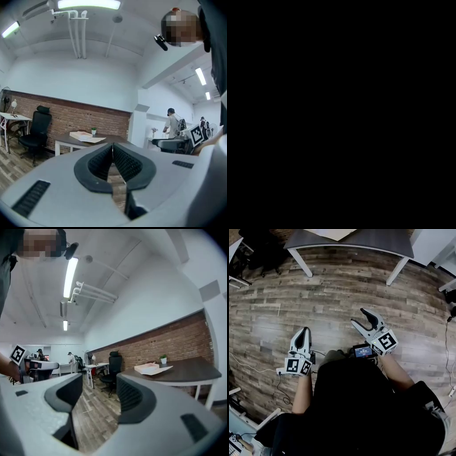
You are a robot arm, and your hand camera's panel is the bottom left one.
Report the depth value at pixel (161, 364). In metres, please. 1.073
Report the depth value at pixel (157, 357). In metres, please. 1.306
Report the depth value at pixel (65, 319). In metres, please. 2.990
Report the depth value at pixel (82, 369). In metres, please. 3.879
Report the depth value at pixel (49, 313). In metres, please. 2.334
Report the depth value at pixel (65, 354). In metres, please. 3.742
